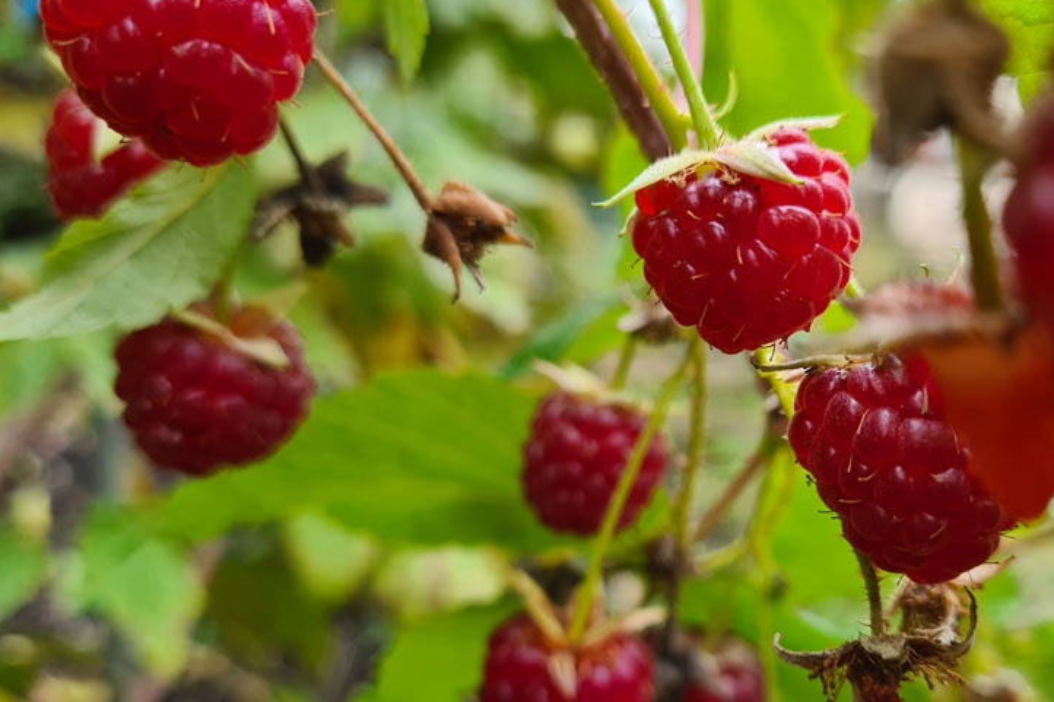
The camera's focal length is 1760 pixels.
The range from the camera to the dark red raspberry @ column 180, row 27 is 13.9 centimeters.
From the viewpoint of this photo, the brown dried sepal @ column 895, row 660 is 13.5 centimeters away.
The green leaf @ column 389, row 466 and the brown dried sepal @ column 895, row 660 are 8.6 centimeters apart.
